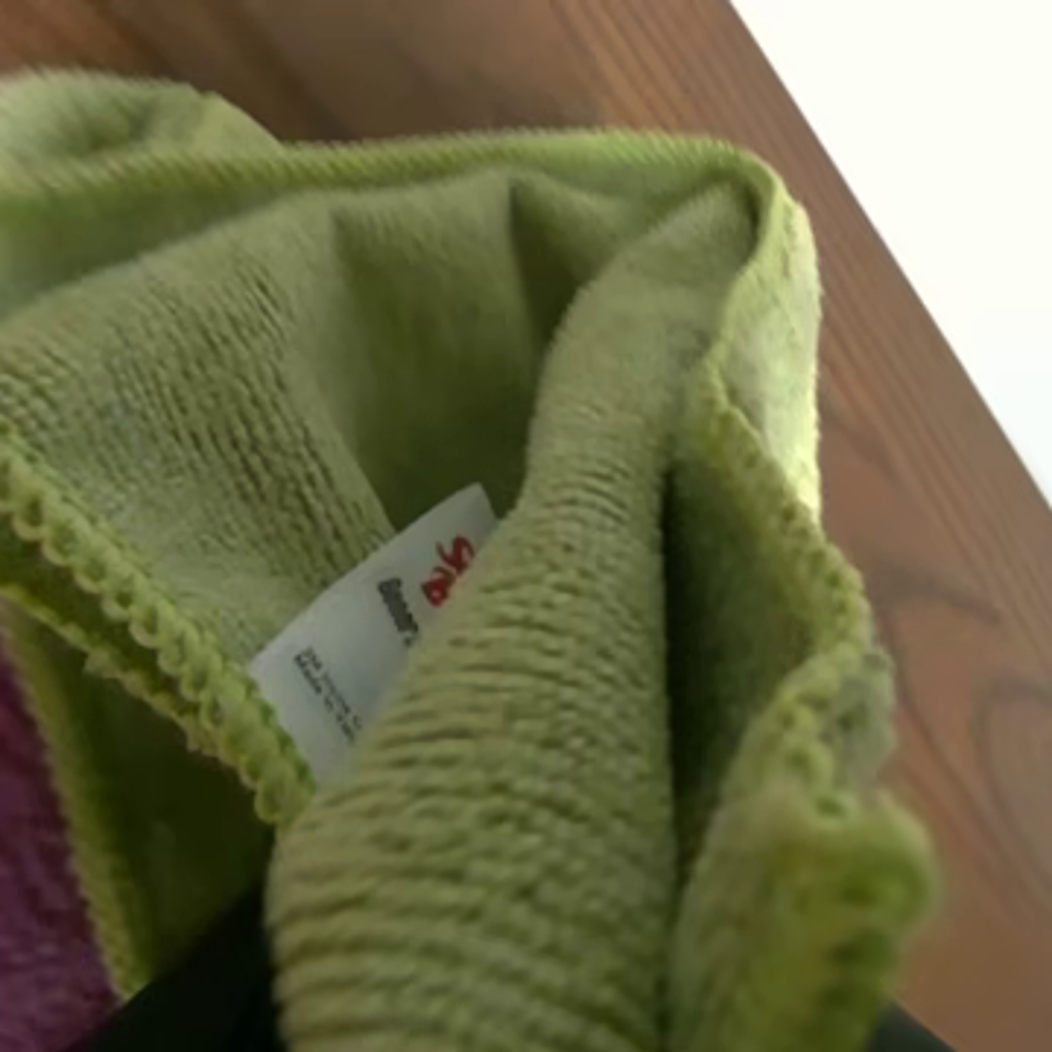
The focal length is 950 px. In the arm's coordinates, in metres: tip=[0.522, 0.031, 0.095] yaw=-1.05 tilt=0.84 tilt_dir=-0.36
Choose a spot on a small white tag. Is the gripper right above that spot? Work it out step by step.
Small white tag: pixel (322, 670)
Going straight down, the gripper lands at: (141, 723)
Error right in the image ~ -0.013 m, after correcting for the viewing angle (in raw pixels, the point is right of the landing spot)
Error up in the image ~ 0.019 m
Image right, in the arm's axes = (cos(yaw), sin(yaw)) = (cos(-1.05), sin(-1.05)) = (0.498, -0.867)
Image up, in the arm's axes = (-sin(yaw), cos(yaw)) = (0.867, 0.498)
Move = error right * image right + error up * image up = -0.013 * (0.498, -0.867) + 0.019 * (0.867, 0.498) = (0.010, 0.021) m
New position = tip + move = (0.522, 0.031) + (0.010, 0.021) = (0.532, 0.052) m
Distance to move = sqrt(0.010**2 + 0.021**2) = 0.023 m
Lined up (within 0.02 m)? 0.023 >= 0.02, so no
